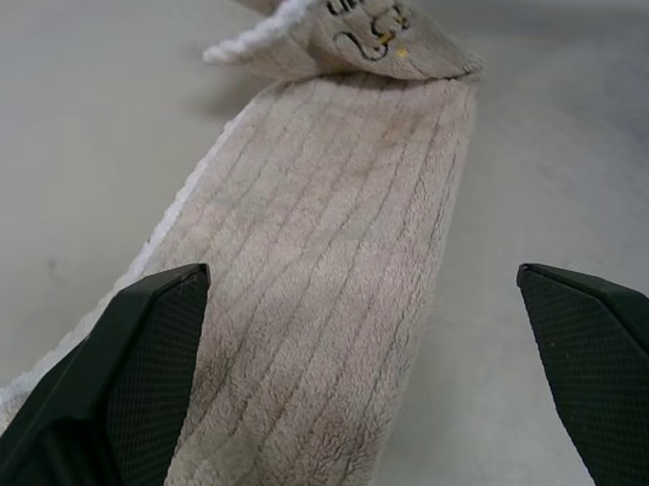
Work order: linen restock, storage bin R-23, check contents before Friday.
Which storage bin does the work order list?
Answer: Bin R-23
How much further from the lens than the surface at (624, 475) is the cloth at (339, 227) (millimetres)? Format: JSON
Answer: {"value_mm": 128}
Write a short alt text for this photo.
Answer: A beige ribbed cloth with one end folded over lies on a plain pale surface between two dark gripper jaws.
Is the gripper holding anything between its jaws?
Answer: No, the jaws are open and don't appear to be holding anything.
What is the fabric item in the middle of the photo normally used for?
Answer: It looks like a towel, which is normally used for drying or wiping things.
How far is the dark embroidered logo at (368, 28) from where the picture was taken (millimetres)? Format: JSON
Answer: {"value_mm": 251}
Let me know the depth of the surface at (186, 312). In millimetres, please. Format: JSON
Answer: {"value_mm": 90}
